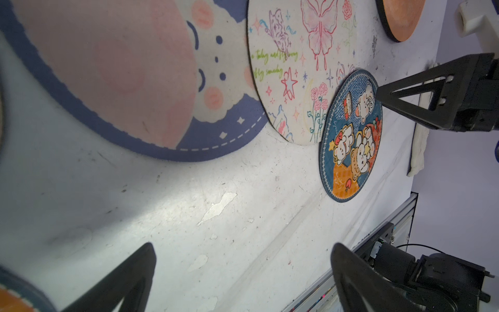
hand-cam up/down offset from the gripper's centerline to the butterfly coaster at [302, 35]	up: 4.2 inches
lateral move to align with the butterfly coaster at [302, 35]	right: 2.1 inches
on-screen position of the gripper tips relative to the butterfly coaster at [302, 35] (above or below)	below
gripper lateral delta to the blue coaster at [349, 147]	right: 5.9 inches
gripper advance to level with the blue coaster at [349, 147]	6.6 inches
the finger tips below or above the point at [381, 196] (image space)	below
